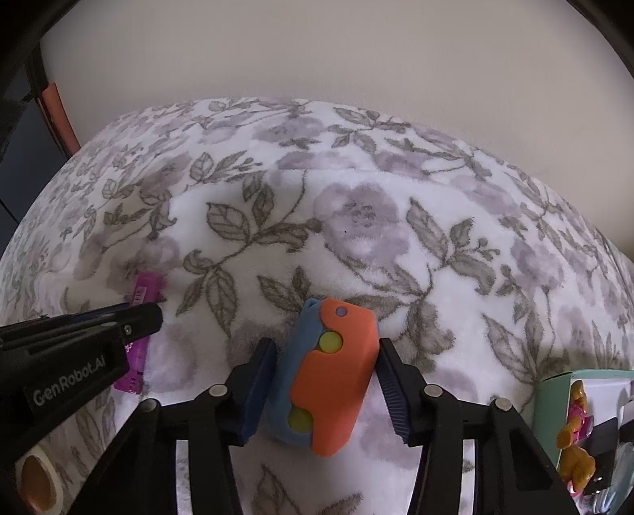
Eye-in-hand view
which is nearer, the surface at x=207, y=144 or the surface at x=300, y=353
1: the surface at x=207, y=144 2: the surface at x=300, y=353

2: the surface at x=300, y=353

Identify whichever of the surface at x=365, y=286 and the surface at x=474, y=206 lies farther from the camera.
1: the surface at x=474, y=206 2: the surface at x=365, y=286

1: the surface at x=474, y=206

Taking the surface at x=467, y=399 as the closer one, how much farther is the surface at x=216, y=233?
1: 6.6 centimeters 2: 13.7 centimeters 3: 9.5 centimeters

1: 6.6 centimeters

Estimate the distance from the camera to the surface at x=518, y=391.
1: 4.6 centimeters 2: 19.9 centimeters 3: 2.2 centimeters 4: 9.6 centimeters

4: 9.6 centimeters

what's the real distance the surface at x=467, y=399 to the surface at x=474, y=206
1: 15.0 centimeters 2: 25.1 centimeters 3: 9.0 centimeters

1: 15.0 centimeters

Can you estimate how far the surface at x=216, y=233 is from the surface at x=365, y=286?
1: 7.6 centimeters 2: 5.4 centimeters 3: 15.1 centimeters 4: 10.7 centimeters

4: 10.7 centimeters

